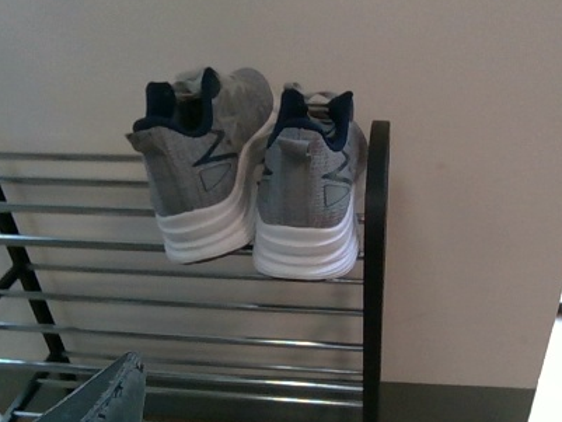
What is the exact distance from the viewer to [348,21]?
577 mm

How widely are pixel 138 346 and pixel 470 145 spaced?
567 mm

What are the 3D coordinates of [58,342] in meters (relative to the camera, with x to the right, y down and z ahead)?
(-0.332, 0.198, 0.854)

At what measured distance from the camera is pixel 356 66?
598 mm

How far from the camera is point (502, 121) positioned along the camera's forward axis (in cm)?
60.6

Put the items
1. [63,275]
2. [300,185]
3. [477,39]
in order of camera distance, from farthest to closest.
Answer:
[63,275] > [477,39] > [300,185]

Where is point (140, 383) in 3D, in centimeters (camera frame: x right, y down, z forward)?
(-2.4, 3.0, 9.8)

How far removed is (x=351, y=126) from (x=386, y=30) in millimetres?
170

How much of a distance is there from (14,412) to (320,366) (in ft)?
1.405

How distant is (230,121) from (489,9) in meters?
0.300

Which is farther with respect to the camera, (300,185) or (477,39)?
(477,39)

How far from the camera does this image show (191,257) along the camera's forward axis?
1.457ft

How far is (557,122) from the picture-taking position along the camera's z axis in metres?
0.598

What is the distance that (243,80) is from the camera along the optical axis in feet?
1.571

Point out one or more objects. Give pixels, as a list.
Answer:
- grey skirting board (458, 408)

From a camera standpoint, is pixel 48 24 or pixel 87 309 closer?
pixel 48 24

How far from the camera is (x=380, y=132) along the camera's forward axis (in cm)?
52.6

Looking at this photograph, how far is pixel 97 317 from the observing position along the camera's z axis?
0.838m
